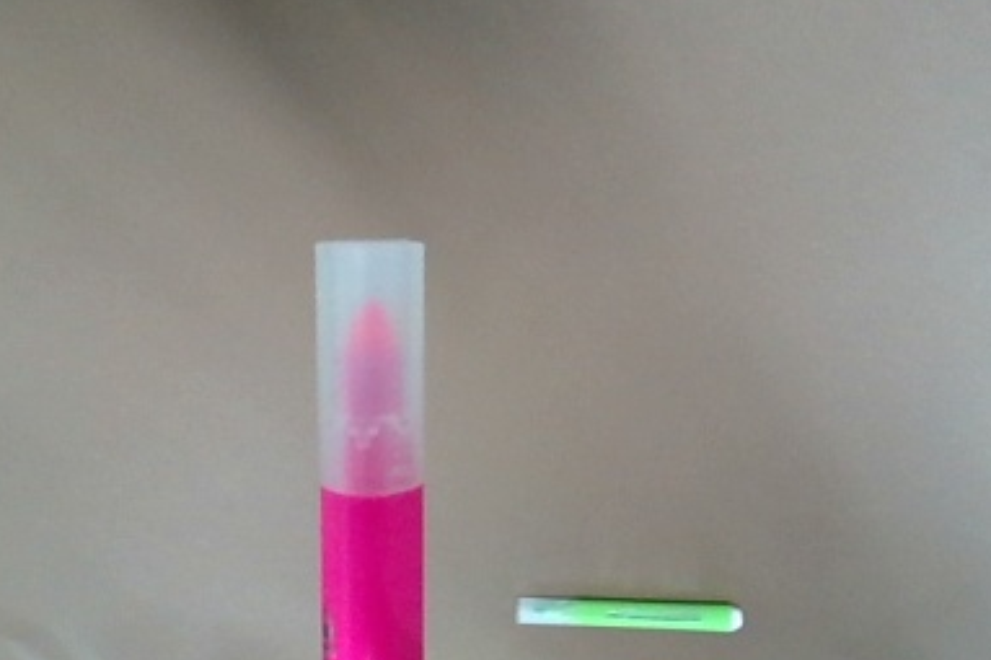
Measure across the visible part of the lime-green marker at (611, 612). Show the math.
Real size ~ 13.0 cm
Endpoints: (518, 608), (740, 618)
Size in the image = sqrt((740 - 518)**2 + (618 - 608)**2) = 222 px
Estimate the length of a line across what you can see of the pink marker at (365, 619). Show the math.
Real size ~ 1.4 cm
Endpoints: (324, 619), (423, 619)
Size in the image = 423 - 324 = 99 px
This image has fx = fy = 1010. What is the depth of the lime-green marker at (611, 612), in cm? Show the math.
Depth = focal length * real size / size in the image = 1010 * 13.0 / 222 = 59.1 cm
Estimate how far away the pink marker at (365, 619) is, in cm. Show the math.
Depth = focal length * real size / size in the image = 1010 * 1.4 / 99 = 14.3 cm
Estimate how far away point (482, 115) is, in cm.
36.0
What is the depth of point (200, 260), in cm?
42.6
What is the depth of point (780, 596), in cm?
57.9
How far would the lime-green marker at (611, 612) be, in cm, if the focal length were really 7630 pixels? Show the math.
Depth = focal length * real size / size in the image = 7630 * 13.0 / 222 = 446.8 cm
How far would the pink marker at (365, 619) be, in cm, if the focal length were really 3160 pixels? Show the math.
Depth = focal length * real size / size in the image = 3160 * 1.4 / 99 = 44.7 cm
